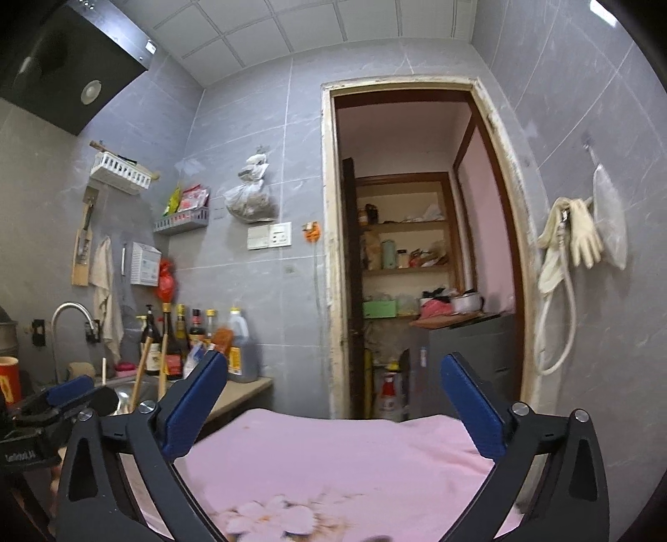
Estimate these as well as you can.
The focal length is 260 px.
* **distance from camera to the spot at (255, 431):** 42 centimeters
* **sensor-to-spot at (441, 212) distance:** 203 centimeters
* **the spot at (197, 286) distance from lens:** 95 centimeters
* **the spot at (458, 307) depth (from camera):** 138 centimeters
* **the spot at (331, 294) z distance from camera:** 84 centimeters
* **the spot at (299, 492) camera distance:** 25 centimeters
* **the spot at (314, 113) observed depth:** 93 centimeters
